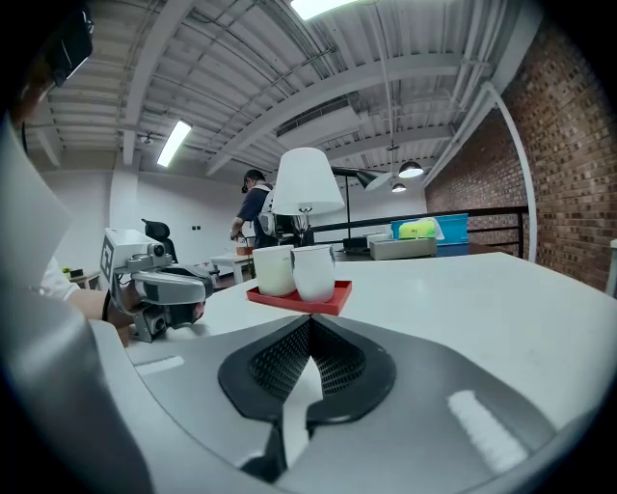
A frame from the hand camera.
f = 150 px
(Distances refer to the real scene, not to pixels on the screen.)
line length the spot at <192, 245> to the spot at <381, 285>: 13 ft
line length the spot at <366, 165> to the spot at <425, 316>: 17 ft
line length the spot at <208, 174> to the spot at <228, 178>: 2 ft
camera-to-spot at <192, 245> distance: 10 ft
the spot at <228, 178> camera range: 12 ft
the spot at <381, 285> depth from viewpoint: 1 ft
